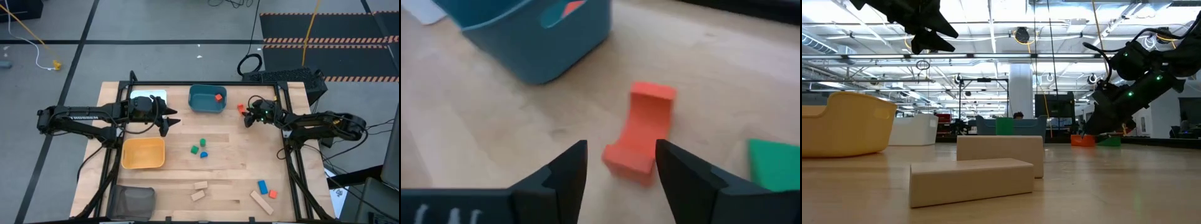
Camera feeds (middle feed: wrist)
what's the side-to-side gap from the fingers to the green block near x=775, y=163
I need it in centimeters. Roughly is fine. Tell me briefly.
For the green block near x=775, y=163: 8 cm to the right.
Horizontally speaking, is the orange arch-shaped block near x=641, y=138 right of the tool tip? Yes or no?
Yes.
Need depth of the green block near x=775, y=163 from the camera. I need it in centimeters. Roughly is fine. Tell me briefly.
11 cm from the camera.
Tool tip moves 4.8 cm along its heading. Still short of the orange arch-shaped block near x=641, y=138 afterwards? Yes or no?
No.
